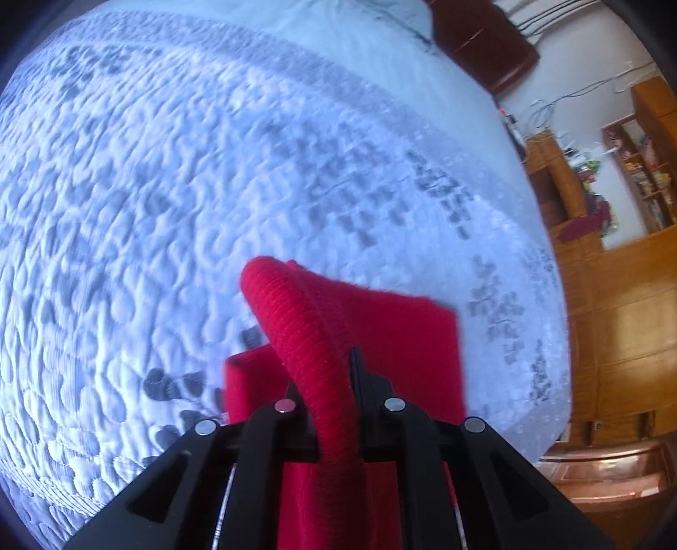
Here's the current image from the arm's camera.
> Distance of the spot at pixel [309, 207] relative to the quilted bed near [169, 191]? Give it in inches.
Around 5.2 inches, point to point.
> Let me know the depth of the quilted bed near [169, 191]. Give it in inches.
6.5 inches from the camera.
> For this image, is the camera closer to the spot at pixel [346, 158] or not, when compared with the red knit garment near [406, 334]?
No.
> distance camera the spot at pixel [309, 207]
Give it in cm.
The spot at pixel [309, 207] sits about 24.4 centimeters away.
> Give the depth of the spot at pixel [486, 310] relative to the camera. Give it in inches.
Approximately 15.0 inches.
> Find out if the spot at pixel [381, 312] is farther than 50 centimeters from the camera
No.
